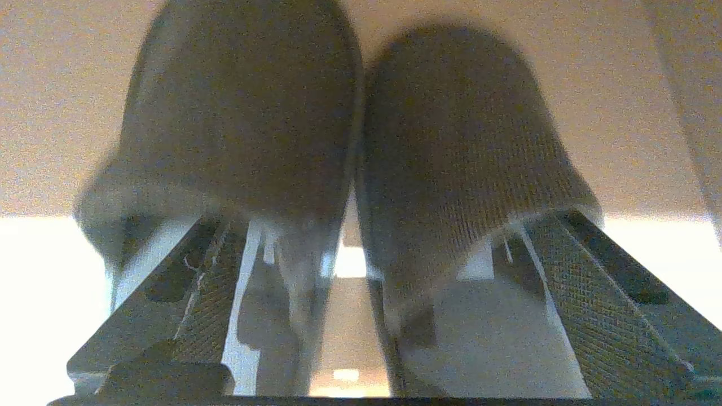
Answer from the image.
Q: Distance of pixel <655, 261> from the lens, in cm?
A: 18.3 centimetres
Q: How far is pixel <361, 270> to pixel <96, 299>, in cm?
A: 10.8 centimetres
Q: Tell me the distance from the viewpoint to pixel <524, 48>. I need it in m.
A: 0.200 metres
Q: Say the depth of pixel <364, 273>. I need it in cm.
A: 16.9 centimetres
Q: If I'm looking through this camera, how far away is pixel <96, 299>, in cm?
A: 14.2 centimetres
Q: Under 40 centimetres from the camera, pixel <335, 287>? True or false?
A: True
